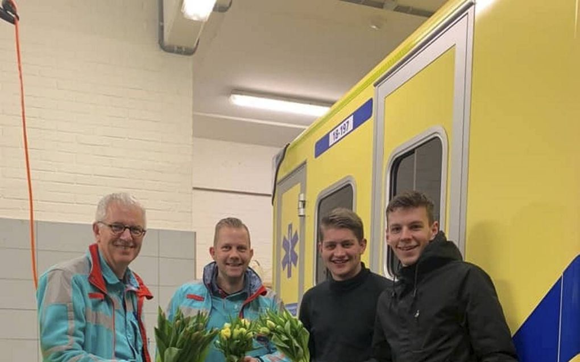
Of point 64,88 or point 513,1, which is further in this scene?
point 64,88

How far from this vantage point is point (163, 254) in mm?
5809

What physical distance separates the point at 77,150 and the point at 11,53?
3.52 ft

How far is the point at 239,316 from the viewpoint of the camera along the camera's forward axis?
2.46 meters

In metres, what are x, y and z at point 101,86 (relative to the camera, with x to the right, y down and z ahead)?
(-1.85, -0.93, 5.80)

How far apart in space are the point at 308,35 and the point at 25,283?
3851mm

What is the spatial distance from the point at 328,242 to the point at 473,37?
947 mm

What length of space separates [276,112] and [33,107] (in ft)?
13.6

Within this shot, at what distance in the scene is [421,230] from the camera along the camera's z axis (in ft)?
6.69

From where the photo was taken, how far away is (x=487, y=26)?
6.47 feet

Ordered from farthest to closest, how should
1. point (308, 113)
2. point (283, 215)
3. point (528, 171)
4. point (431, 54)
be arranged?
point (308, 113) → point (283, 215) → point (431, 54) → point (528, 171)

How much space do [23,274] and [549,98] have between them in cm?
495

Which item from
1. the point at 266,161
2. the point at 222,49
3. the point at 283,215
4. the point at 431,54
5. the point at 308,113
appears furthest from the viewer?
the point at 266,161

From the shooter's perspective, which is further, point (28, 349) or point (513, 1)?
point (28, 349)

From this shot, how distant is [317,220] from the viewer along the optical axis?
3865mm

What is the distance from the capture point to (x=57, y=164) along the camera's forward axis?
5570 millimetres

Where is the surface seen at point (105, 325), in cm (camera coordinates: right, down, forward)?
(-67, 52, 214)

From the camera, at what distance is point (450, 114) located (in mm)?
2162

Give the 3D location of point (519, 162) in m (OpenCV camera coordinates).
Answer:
(0.67, -0.05, 1.74)

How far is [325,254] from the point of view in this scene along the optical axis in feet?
7.84

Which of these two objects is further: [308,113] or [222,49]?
[308,113]

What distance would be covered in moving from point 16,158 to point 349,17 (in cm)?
357

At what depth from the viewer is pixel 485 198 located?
1.89 metres
